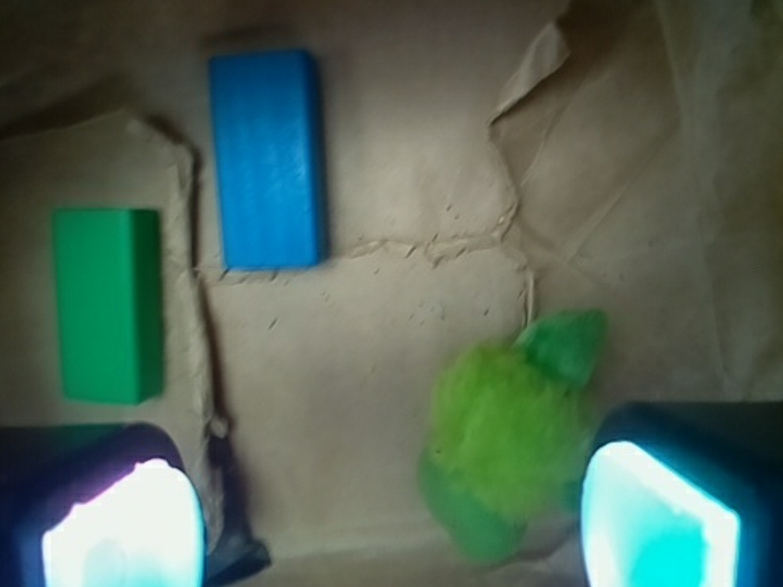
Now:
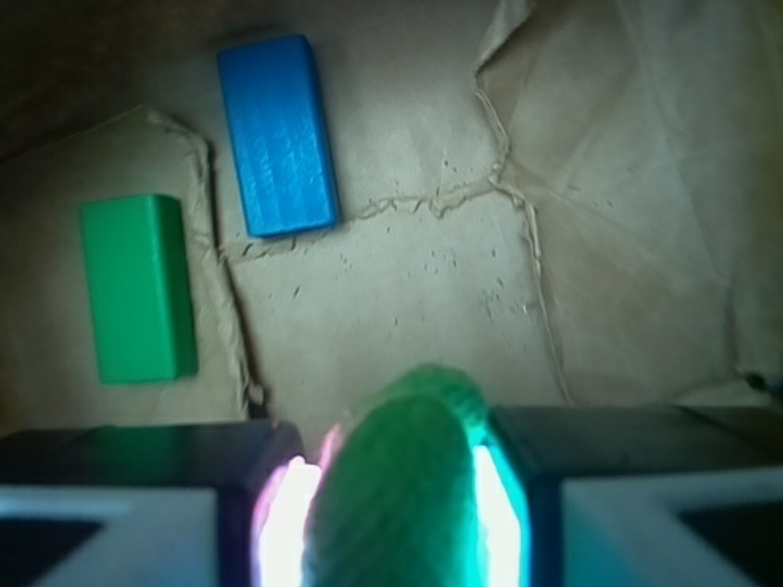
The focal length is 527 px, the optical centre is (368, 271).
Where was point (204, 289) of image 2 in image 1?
[176, 308]
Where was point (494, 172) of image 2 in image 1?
[499, 226]
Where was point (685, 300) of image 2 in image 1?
[684, 392]
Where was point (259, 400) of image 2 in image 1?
[222, 433]
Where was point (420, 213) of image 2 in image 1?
[412, 259]
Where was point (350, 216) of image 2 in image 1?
[337, 252]
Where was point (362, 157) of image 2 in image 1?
[358, 190]
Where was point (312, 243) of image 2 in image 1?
[294, 275]
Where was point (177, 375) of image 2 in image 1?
[139, 399]
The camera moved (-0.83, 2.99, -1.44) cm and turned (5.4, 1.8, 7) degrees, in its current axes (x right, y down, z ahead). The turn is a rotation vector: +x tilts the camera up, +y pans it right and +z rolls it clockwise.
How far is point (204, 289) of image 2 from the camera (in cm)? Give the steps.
Same point in image 1: (176, 308)
Lens distortion: small
Corrected for the turn = (176, 308) rotated by (-5.4, -1.8, -7) degrees = (164, 384)
Shift in y = 384 − 289 = 95 px
Pixels from centre = 384 − 271 = 113 px
Depth = (focal length × move down − pixels from centre × move ahead) / shift = (527 × 2.99 − 113 × (-1.44)) / 95 = (1575.73 − (-162.72)) / 95 = 1738.45 / 95 = 18.3 cm
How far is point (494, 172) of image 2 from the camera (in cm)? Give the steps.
Same point in image 1: (499, 226)
Lens distortion: small
Corrected for the turn = (499, 226) rotated by (-5.4, -1.8, -7) degrees = (478, 261)
Shift in y = 261 − 172 = 89 px
Pixels from centre = 261 − 271 = -10 px
Depth = (focal length × move down − pixels from centre × move ahead) / shift = (527 × 2.99 − (-10) × (-1.44)) / 89 = (1575.73 − 14.4) / 89 = 1561.33 / 89 = 17.5 cm
